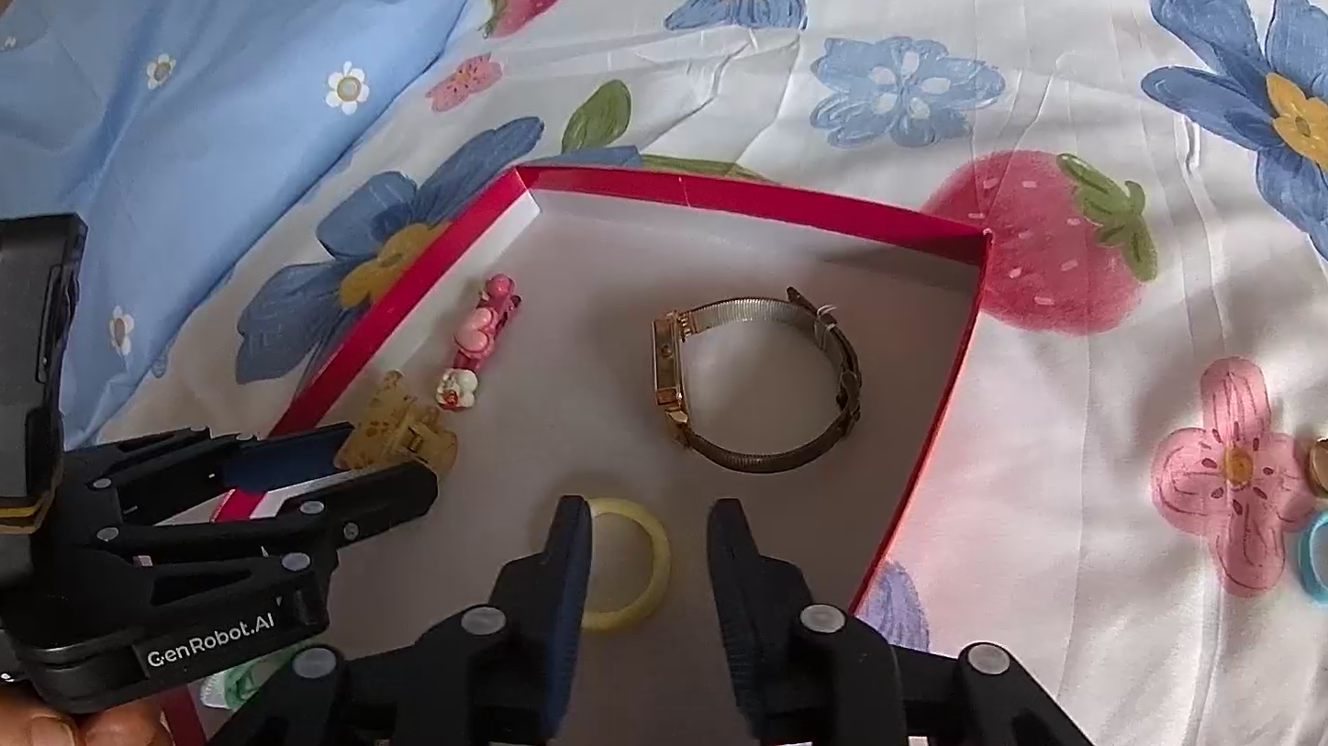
To centre the box near 903,357 in the shot, which way should the camera pan, right or left?
Answer: Right
To move the box near 903,357 farther from the frame's centre, would a right or left pan of the camera help?
Answer: Left
